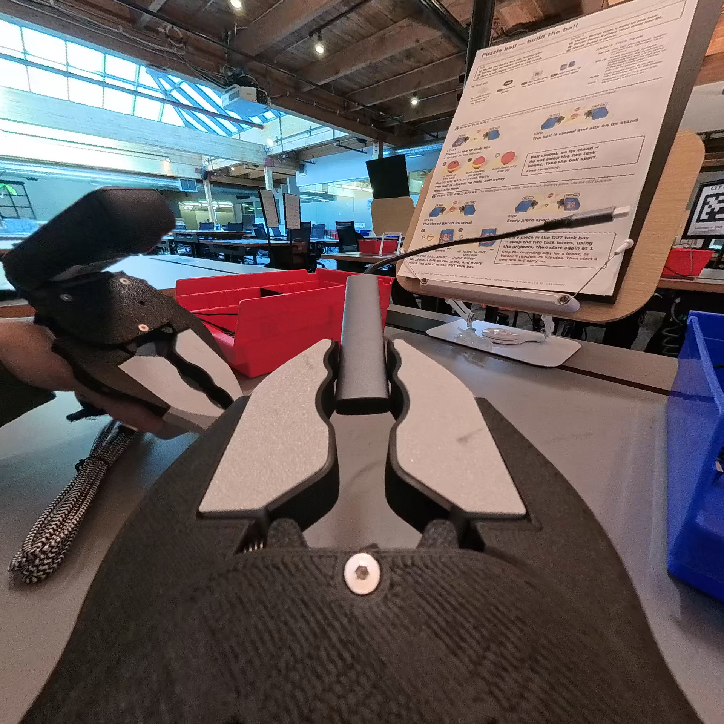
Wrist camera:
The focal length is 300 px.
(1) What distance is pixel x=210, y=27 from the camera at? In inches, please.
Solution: The z-distance from the camera to pixel x=210, y=27 is 163.9 in.
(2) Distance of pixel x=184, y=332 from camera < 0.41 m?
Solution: yes
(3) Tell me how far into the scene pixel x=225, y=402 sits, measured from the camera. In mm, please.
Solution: From the viewpoint of this photo, pixel x=225, y=402 is 242 mm away.
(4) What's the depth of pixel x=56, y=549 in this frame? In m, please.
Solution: From the viewpoint of this photo, pixel x=56, y=549 is 0.167 m away.
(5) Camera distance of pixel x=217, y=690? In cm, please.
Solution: Pixel x=217, y=690 has a depth from the camera of 3.9 cm.
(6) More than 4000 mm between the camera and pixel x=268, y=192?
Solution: no
